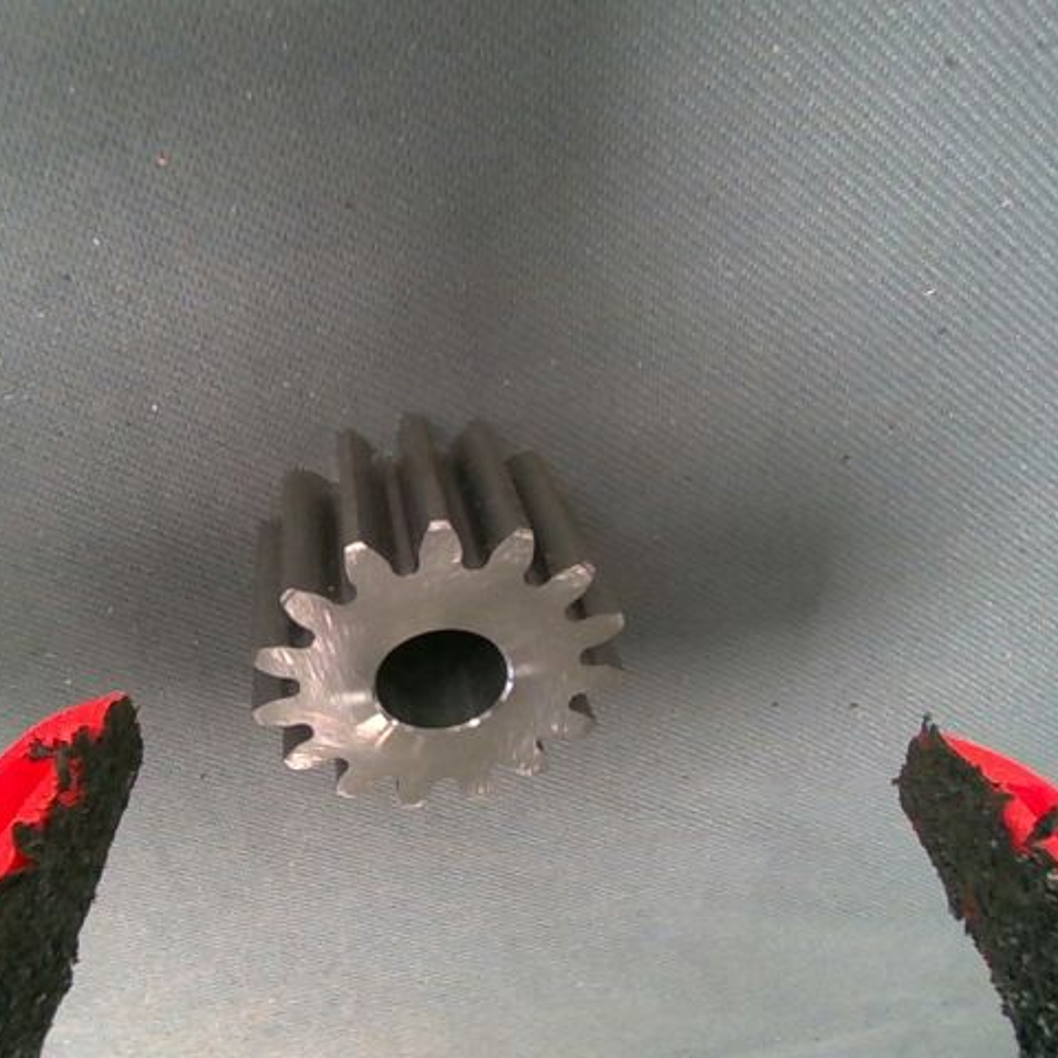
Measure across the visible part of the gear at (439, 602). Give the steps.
Physical size ~ 4.0 cm
Endpoints: (434, 782), (445, 451)
Size in pixels = sqrt((445 - 434)**2 + (782 - 451)**2) = 331 px
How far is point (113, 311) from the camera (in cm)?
9.4
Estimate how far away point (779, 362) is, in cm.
10.9
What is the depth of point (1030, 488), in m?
0.13
